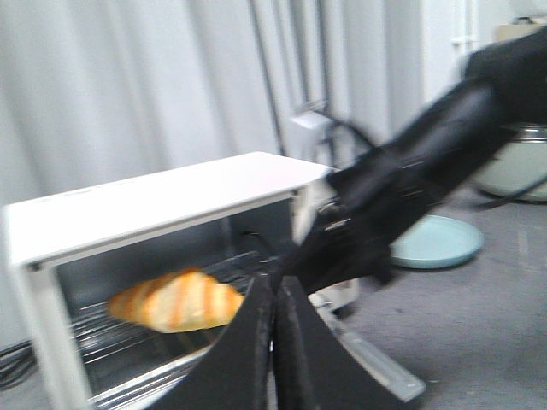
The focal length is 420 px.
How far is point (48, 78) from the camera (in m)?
0.576
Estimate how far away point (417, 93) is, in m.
0.974
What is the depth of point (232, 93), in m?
0.726
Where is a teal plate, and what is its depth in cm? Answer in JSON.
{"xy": [438, 243], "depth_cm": 72.8}
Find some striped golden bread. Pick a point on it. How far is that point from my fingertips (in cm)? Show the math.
Where the fingertips would meet: pixel (272, 307), depth ≈ 11.6 cm
Striped golden bread: pixel (183, 301), depth ≈ 41.7 cm
Ahead = object depth - fingertip depth = 41.7 - 11.6 = 30.1 cm
Right of the fingertips ≈ -8.9 cm
Down from the fingertips ≈ 7.8 cm
Straight-line distance = sqrt(ahead^2 + right^2 + down^2) = sqrt(30.1^2 + (-8.9)^2 + 7.8^2) = 32.3 cm
